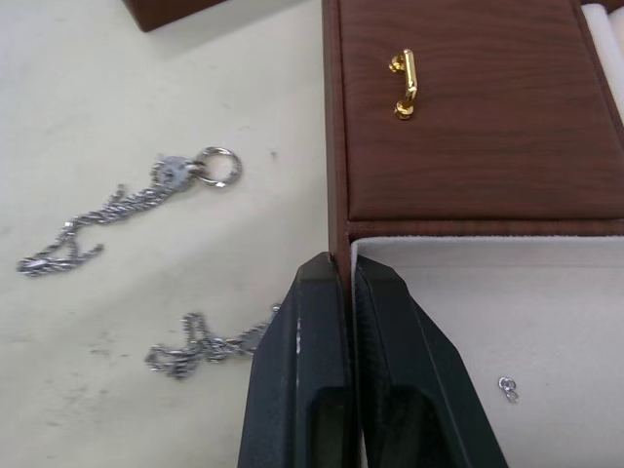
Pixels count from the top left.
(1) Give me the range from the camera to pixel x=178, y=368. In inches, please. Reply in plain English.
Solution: In camera coordinates, pixel x=178, y=368 has a depth of 5.3 inches.
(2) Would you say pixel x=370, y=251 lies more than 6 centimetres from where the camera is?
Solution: yes
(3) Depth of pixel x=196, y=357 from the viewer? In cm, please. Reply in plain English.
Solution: Pixel x=196, y=357 sits 13.5 centimetres from the camera.
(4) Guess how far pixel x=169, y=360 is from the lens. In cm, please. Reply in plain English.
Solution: Pixel x=169, y=360 sits 13.5 centimetres from the camera.
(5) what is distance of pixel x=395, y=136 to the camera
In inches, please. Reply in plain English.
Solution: The depth of pixel x=395, y=136 is 3.9 inches.
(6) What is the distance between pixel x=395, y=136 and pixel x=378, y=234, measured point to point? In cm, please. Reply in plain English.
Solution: The Euclidean distance from pixel x=395, y=136 to pixel x=378, y=234 measures 2.8 centimetres.
